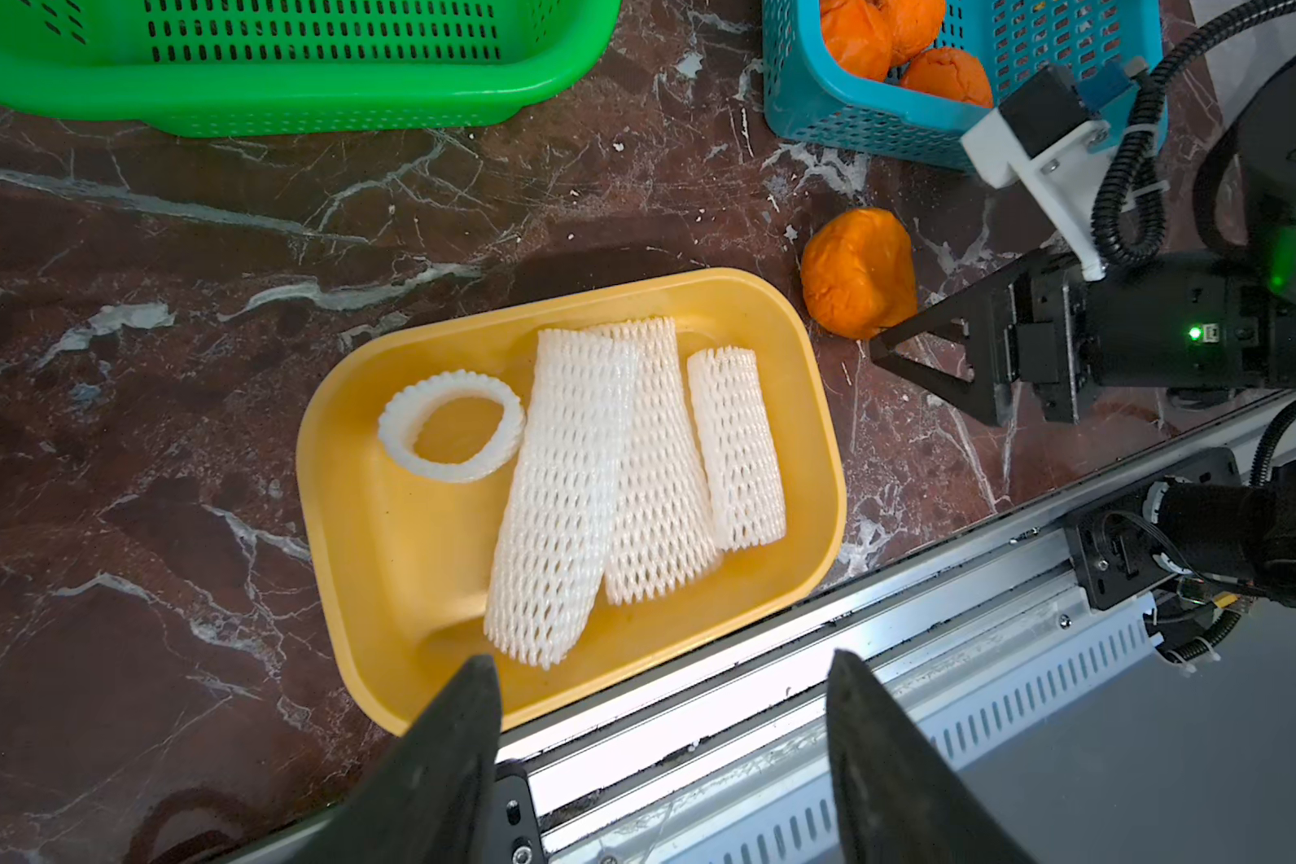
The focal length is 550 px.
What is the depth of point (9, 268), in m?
0.25
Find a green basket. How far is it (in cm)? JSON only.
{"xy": [204, 10], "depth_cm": 27.6}
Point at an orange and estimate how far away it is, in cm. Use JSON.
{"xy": [855, 268], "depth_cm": 32.7}
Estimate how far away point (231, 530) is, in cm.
26.2
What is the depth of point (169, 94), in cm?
19.2
